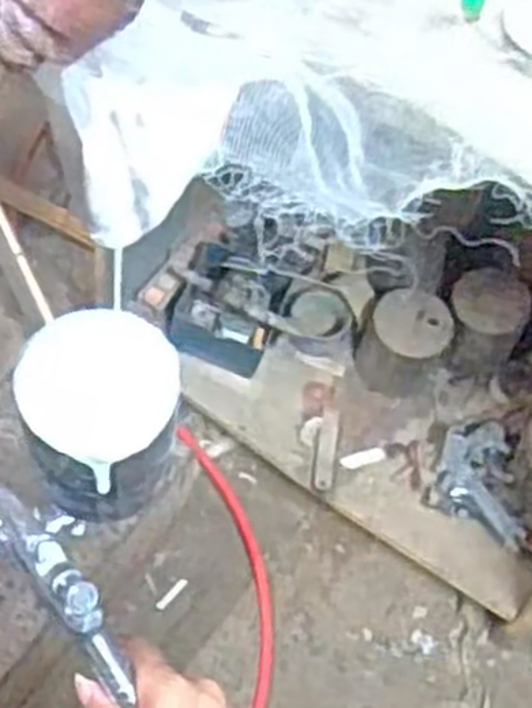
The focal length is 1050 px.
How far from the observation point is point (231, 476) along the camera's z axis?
1.559 meters

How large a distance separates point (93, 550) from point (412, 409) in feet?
1.733

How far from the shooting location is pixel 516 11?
867mm

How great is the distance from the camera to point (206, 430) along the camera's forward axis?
1.577m

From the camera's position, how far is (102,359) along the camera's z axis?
0.485 metres

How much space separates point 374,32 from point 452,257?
698mm

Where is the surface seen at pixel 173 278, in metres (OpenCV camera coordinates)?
(-0.134, -0.107, 1.509)

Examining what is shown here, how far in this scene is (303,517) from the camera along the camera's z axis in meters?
1.536

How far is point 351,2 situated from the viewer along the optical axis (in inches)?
33.12

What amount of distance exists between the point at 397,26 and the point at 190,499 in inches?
32.48

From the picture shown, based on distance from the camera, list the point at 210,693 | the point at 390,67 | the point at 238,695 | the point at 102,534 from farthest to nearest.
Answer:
1. the point at 238,695
2. the point at 102,534
3. the point at 390,67
4. the point at 210,693

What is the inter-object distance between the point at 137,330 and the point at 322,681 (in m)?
1.045

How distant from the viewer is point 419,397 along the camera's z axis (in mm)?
1546

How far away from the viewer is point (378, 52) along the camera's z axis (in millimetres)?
821

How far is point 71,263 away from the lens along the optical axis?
1.678 meters

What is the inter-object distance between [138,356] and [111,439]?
4.1 cm

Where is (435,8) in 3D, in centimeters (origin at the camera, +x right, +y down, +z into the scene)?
(12.9, -26.7, 85.0)

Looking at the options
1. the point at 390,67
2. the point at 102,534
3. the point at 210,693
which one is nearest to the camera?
the point at 210,693

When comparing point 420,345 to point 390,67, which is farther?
point 420,345

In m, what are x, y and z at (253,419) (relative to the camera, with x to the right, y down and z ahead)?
(-0.020, 0.094, 1.507)

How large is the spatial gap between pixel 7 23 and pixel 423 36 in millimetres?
613

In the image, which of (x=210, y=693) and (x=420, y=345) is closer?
(x=210, y=693)

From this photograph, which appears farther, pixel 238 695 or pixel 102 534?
pixel 238 695
